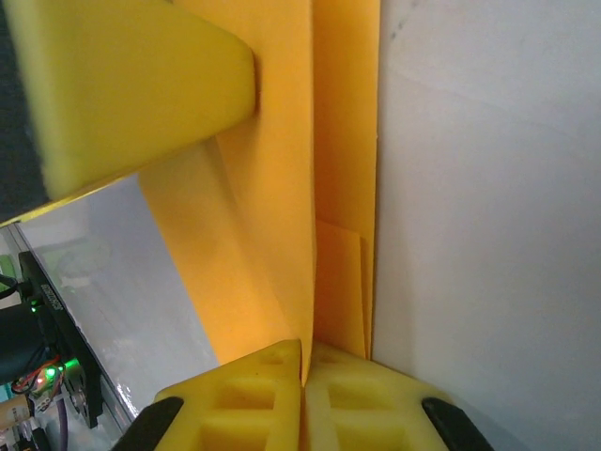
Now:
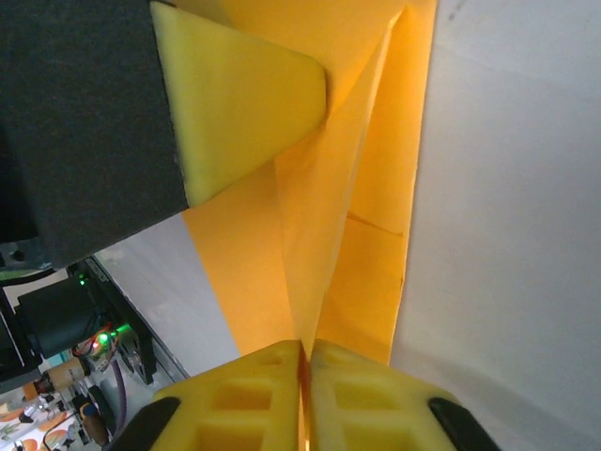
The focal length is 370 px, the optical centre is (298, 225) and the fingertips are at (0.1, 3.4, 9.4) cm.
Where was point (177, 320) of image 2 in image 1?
[130, 358]
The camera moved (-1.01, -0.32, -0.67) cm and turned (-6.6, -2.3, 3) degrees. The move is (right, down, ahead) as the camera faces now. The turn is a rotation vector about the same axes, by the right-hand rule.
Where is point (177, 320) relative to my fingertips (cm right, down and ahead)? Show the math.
Same point in image 1: (130, 358)
Lens distortion: small, but the shift is too small to rely on once the turn is undone
Depth ≈ 23.2 cm
Right of the camera = (x - centre x) * depth / focal length = (177 - 298) * 23.2 / 370 = -7.6 cm
Down from the camera = (y - centre y) * depth / focal length = (320 - 225) * 23.2 / 370 = 6.0 cm
From the fingertips = (right, down, depth) - fingertips = (-7.6, 6.0, 23.2) - (0.1, 3.4, 9.4) = (-7.7, 2.6, 13.8) cm
Between the fingers? no
